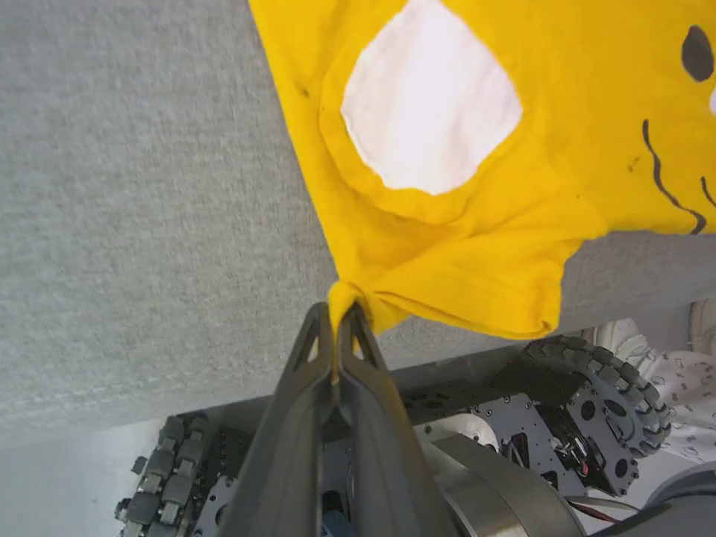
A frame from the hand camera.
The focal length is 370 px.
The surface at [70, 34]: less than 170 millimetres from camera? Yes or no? Yes
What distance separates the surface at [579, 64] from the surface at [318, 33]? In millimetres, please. 119 millimetres
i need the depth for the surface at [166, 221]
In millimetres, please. 122 millimetres
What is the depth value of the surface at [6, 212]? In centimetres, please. 10.6 centimetres
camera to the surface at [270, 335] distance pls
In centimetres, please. 15.5 centimetres
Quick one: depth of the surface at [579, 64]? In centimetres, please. 16.1 centimetres
